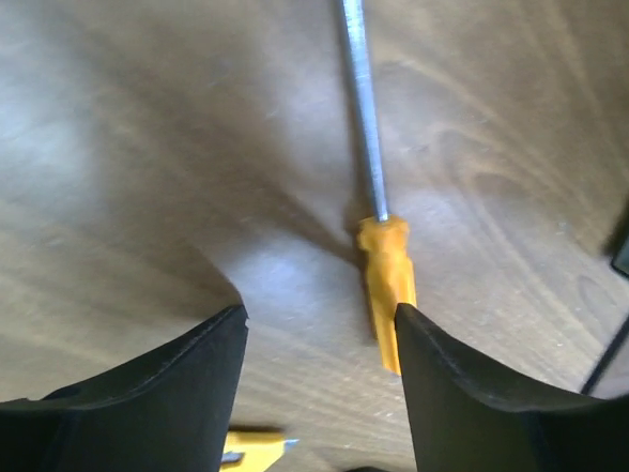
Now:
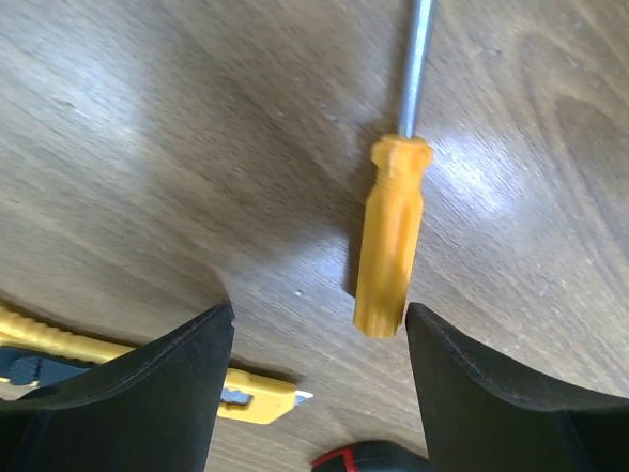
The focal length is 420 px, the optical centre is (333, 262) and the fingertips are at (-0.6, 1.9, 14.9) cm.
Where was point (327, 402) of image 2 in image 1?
[310, 445]
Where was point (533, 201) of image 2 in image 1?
[465, 254]
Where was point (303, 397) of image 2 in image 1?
[288, 444]
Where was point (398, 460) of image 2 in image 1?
out of view
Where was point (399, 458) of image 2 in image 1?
out of view
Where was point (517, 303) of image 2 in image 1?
[463, 334]
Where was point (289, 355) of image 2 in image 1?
[271, 412]
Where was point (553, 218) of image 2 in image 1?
[484, 264]
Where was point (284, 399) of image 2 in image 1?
[272, 450]
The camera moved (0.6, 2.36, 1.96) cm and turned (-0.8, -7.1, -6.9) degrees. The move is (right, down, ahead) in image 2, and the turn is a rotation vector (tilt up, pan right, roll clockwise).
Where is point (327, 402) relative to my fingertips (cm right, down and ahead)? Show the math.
Match in image 1: (310, 445)
Lens distortion: small
Corrected for the turn = (310, 445) rotated by (0.8, 7.1, 6.9) degrees = (341, 437)
Parallax in y = 437 - 402 = 35 px
Pixels from centre = 437 - 262 = 175 px
Depth = (focal length * move down - pixels from centre * move ahead) / parallax = (420 * 2.36 - 175 * 1.96) / 35 = (991.2 - 343) / 35 = 648.2 / 35 = 18.5 cm
Right of the camera = (x - centre x) * depth / focal length = (327 - 333) * 18.5 / 420 = -0.3 cm
Down from the camera = (y - centre y) * depth / focal length = (402 - 262) * 18.5 / 420 = 6.2 cm
From the fingertips = (right, down, depth) - fingertips = (-0.3, 6.2, 18.5) - (-0.6, 1.9, 14.9) = (0.3, 4.3, 3.6) cm
Between the fingers? no
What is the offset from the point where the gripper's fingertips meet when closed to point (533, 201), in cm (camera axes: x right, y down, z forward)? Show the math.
Match in image 1: (465, 254)
Lens distortion: small
Corrected for the turn = (465, 254) rotated by (0.8, 7.1, 6.9) degrees = (525, 268)
Parallax in y = 268 - 201 = 67 px
Pixels from centre = 268 - 262 = 6 px
Depth = (focal length * move down - pixels from centre * move ahead) / parallax = (420 * 2.36 - 6 * 1.96) / 67 = (991.2 - 11.76) / 67 = 979.44 / 67 = 14.6 cm
Right of the camera = (x - centre x) * depth / focal length = (533 - 333) * 14.6 / 420 = 7.0 cm
Down from the camera = (y - centre y) * depth / focal length = (201 - 262) * 14.6 / 420 = -2.1 cm
From the fingertips = (right, down, depth) - fingertips = (7.0, -2.1, 14.6) - (-0.6, 1.9, 14.9) = (7.6, -4.0, -0.3) cm
Between the fingers? no
